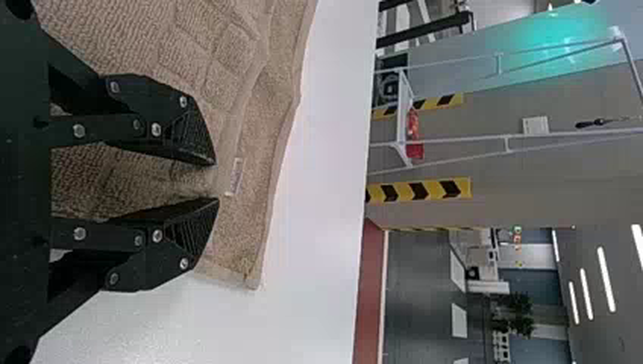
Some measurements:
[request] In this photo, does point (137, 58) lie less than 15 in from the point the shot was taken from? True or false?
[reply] True
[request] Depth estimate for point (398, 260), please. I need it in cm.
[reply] ~329.1 cm
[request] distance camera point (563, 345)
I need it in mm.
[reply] ~10777 mm
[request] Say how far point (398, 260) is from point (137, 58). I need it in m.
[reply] ~3.340 m
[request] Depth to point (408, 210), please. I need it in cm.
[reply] ~231.8 cm
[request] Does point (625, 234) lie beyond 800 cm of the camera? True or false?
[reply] False
